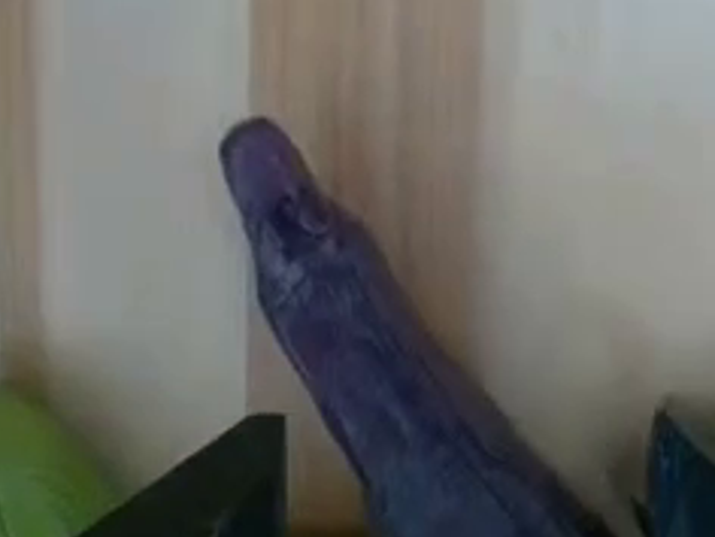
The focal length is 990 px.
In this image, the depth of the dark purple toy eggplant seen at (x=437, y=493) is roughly 15 centimetres.
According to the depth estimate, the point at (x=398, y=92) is 16 centimetres from the camera.
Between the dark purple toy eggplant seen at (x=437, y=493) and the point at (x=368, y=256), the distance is 4 centimetres.
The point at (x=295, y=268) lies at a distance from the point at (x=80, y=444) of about 5 centimetres.
